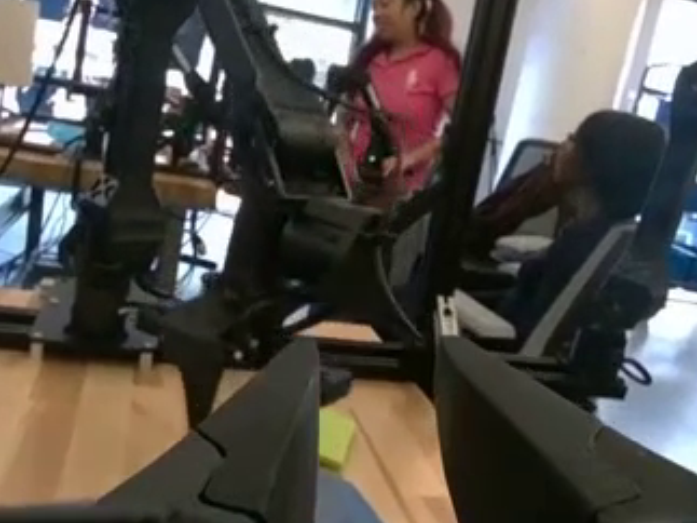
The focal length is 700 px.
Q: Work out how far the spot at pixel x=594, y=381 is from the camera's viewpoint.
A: I'd estimate 90 centimetres.
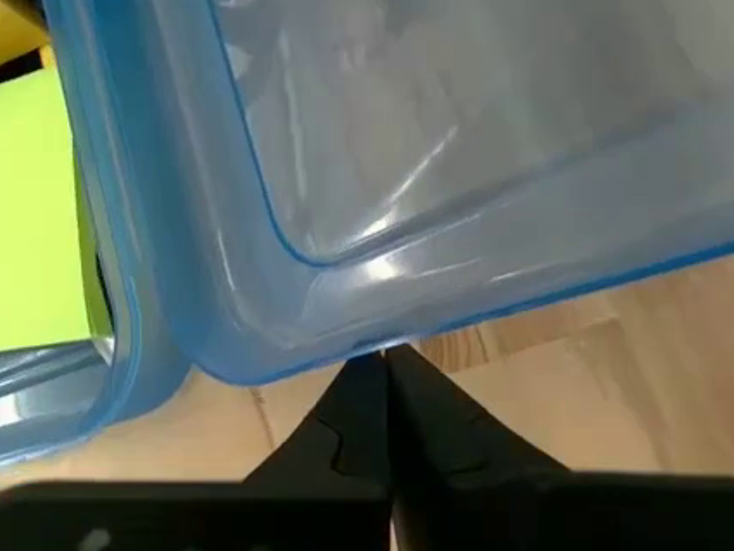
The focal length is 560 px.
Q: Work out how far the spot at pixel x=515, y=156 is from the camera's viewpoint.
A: I'd estimate 14 centimetres.
